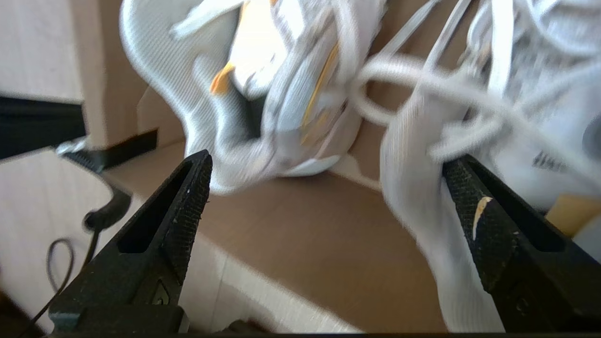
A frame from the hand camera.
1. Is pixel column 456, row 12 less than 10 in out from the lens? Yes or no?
yes
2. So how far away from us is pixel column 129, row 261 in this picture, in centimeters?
approx. 6.8 cm
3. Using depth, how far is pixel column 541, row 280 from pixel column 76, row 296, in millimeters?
approx. 96 mm
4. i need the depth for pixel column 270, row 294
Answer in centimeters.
approx. 36.1 cm
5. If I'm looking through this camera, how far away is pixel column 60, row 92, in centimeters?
approx. 40.9 cm
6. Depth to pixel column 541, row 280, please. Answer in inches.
approx. 2.6 in
